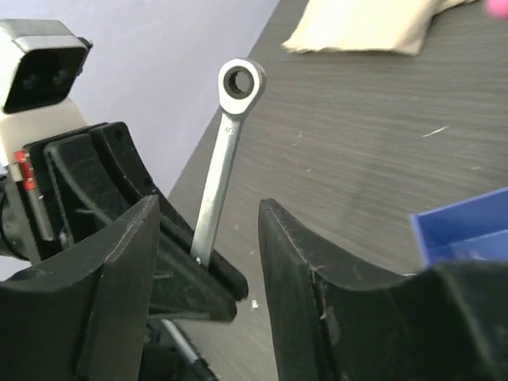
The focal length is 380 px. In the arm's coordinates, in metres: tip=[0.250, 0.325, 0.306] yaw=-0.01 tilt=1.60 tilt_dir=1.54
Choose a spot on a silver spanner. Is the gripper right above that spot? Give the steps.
Silver spanner: pixel (236, 98)
Where the gripper would land: (467, 354)
Gap right in the image: about 0.029 m, after correcting for the viewing angle (in raw pixels, the point is left of the landing spot)
Gap up in the image: about 0.030 m
Image right, in the arm's axes = (cos(yaw), sin(yaw)) = (cos(-0.01), sin(-0.01)) = (1.000, -0.010)
Image up, in the arm's axes = (-sin(yaw), cos(yaw)) = (0.010, 1.000)
Move = gap right * image right + gap up * image up = 0.029 * (1.000, -0.010) + 0.030 * (0.010, 1.000) = (0.029, 0.030) m
Goal = tip + move = (0.250, 0.325) + (0.029, 0.030) = (0.279, 0.355) m
Length of the move = sqrt(0.029^2 + 0.030^2) = 0.042 m
Lined up (within 0.02 m)? 0.042 >= 0.02, so no
